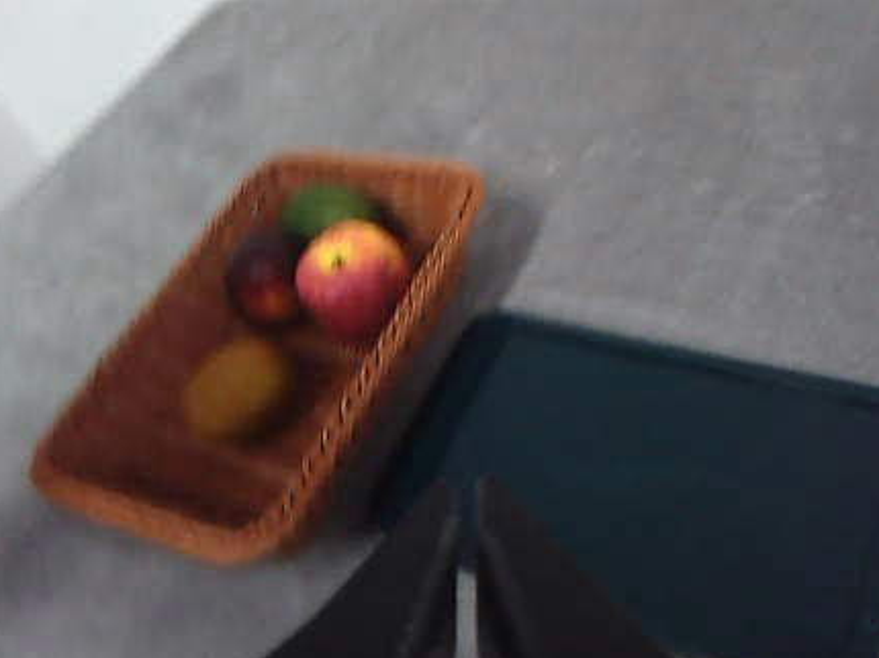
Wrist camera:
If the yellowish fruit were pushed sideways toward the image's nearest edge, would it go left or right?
left
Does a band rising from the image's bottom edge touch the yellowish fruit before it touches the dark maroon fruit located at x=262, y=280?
yes
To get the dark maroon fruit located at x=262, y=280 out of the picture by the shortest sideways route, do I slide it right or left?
left
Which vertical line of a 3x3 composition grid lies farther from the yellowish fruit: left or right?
right
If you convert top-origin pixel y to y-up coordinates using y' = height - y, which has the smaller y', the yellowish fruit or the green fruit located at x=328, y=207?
the yellowish fruit
